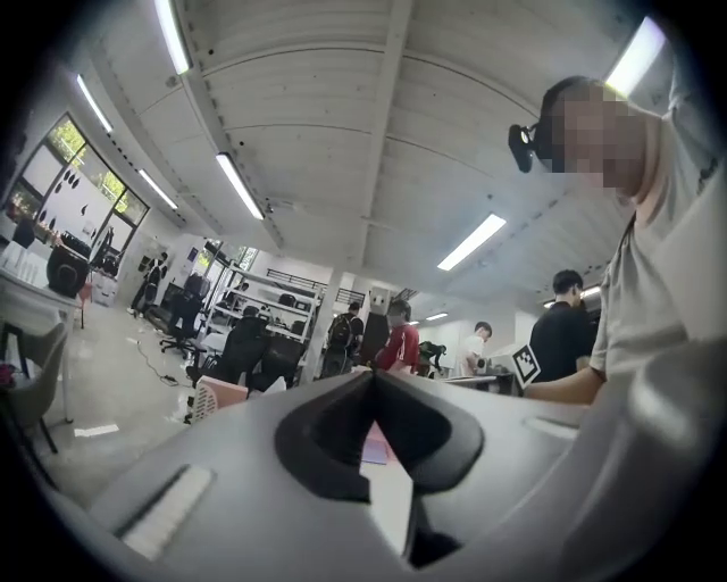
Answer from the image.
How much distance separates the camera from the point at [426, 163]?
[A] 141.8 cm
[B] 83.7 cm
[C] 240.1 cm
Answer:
[A]
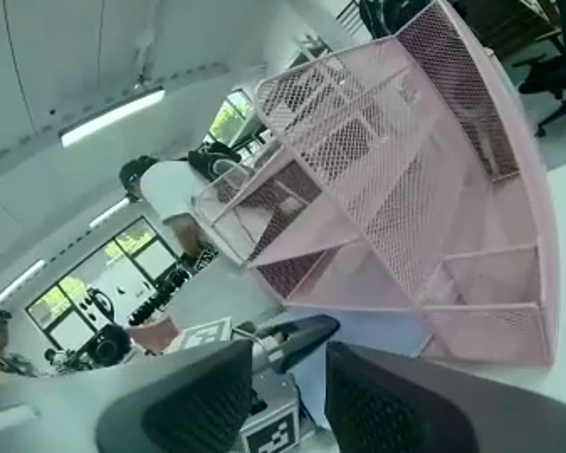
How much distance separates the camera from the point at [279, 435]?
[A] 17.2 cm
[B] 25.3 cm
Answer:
[A]
